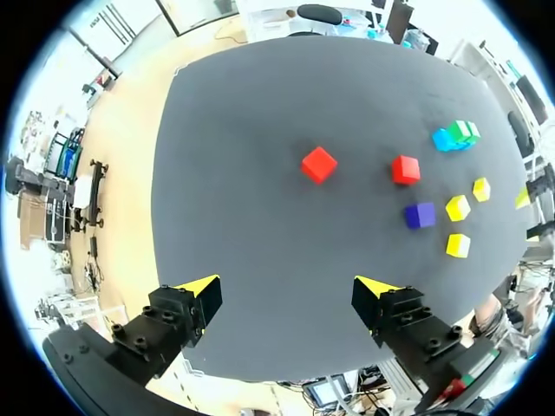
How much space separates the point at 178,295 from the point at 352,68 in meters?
0.415

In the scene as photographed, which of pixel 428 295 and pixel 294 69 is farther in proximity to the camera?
pixel 294 69

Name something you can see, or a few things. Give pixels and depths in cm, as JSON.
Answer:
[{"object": "red cube", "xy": [320, 165], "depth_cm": 20.5}]

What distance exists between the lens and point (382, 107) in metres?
0.241

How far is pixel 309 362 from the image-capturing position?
7.75 inches

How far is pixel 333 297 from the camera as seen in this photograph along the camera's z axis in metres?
0.210

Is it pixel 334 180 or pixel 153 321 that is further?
pixel 334 180

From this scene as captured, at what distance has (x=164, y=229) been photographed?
0.240 meters

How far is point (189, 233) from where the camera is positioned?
0.774ft

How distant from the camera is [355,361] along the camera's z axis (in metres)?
0.190

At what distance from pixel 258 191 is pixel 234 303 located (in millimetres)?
155

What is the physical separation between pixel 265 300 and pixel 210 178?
0.184m

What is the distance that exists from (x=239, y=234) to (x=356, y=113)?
0.823 ft

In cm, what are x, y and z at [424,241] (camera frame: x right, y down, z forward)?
(20.2, 4.3, 20.8)

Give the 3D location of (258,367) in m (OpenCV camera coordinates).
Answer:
(-0.042, 0.237, 0.200)

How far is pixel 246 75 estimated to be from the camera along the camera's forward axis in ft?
0.883

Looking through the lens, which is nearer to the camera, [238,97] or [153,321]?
[153,321]

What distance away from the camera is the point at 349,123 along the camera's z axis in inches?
9.46
